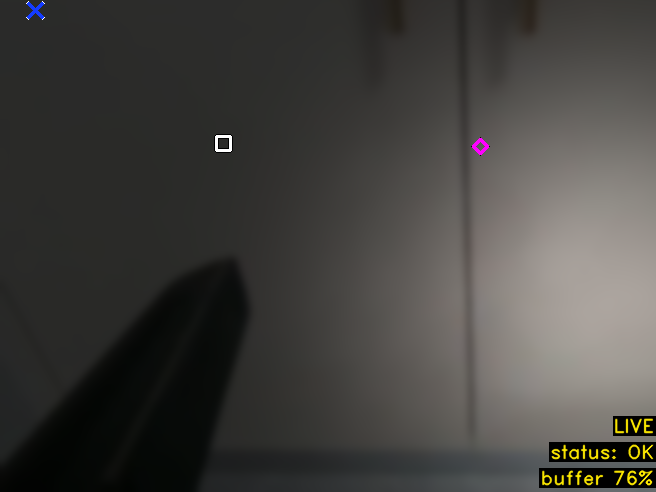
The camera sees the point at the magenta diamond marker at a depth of 519 mm.
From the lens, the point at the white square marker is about 554 mm away.
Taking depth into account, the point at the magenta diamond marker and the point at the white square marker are 183 mm apart.
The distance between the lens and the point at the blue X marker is 519 mm.
